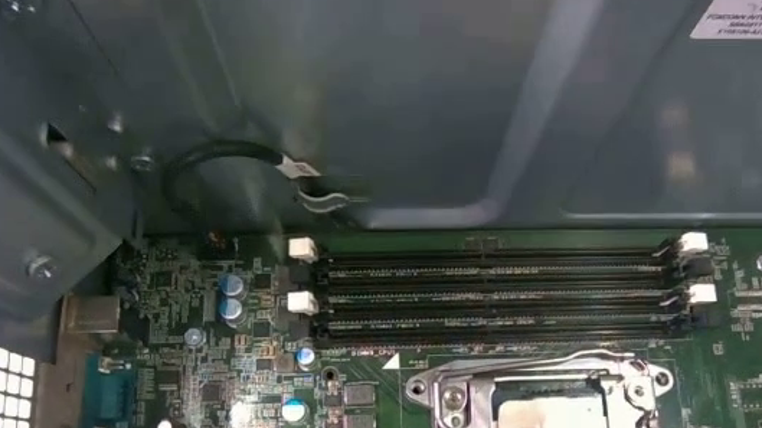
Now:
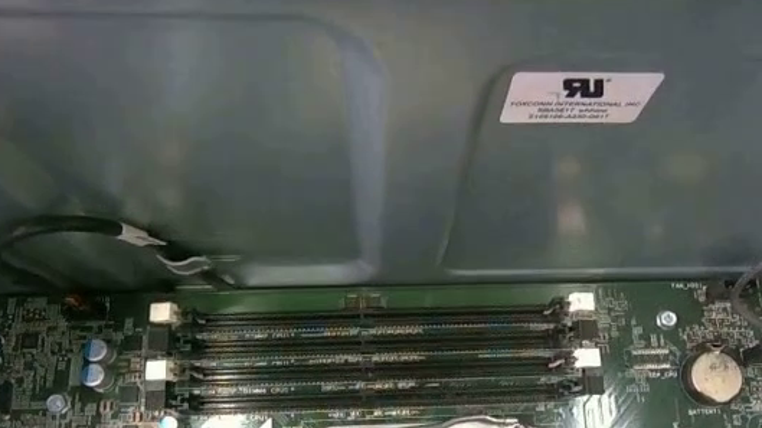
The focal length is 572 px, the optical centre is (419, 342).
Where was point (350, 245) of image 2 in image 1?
[479, 188]
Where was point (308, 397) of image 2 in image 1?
[435, 332]
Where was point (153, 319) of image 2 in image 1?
[292, 253]
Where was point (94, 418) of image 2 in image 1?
[229, 352]
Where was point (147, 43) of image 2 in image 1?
out of view
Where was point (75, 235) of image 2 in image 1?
[238, 163]
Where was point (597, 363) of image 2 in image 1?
[712, 299]
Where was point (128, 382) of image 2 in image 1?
[260, 318]
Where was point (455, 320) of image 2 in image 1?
[570, 262]
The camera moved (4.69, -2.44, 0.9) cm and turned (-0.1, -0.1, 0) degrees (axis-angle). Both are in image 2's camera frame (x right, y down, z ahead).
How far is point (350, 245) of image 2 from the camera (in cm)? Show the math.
Match in image 1: (479, 188)
Lens distortion: small
With the camera's turn undone = (479, 188) rotated by (0.1, 0.1, 0) degrees = (480, 187)
Disparity in x = 480 − 350 = 130 px
Pixels from centre = 480 − 419 = 61 px
Depth = (focal length × move right − pixels from centre × move ahead) / disparity = (572 × 4.69 − 61 × 0.9) / 130 = (2682.68 − 54.9) / 130 = 2627.78 / 130 = 20.2 cm
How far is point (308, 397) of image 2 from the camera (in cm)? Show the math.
Match in image 1: (435, 332)
Lens distortion: small
With the camera's turn undone = (435, 332) rotated by (0.1, 0.1, 0) degrees = (436, 331)
Disparity in x = 436 − 308 = 128 px
Pixels from centre = 436 − 419 = 17 px
Depth = (focal length × move right − pixels from centre × move ahead) / disparity = (572 × 4.69 − 17 × 0.9) / 128 = (2682.68 − 15.3) / 128 = 2667.38 / 128 = 20.8 cm
